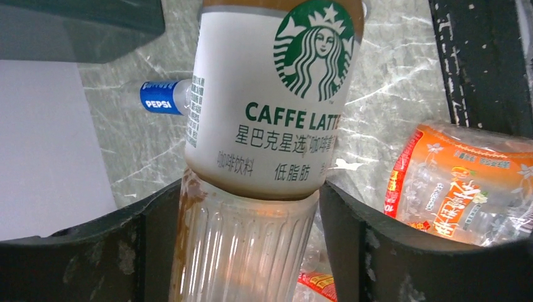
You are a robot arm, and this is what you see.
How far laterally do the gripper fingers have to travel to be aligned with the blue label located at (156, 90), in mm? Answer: left 173
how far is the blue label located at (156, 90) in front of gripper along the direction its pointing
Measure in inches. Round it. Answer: 11
